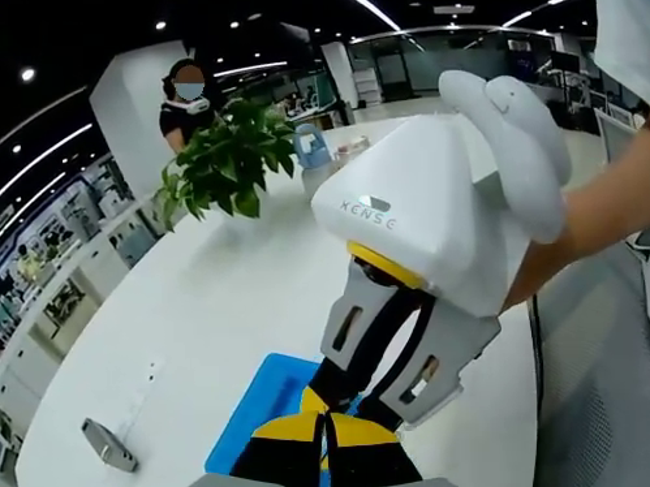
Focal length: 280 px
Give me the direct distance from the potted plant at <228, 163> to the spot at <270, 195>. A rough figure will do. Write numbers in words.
three hundred seventy-six millimetres

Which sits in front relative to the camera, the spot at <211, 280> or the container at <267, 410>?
the container at <267, 410>

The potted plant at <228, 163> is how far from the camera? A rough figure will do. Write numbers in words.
five hundred twenty-four millimetres

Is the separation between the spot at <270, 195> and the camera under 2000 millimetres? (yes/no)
yes

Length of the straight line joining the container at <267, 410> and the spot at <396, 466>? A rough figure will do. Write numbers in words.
two hundred eighty-one millimetres

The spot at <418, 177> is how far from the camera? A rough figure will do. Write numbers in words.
sixty-nine millimetres

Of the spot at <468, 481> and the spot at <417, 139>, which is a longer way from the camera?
the spot at <468, 481>

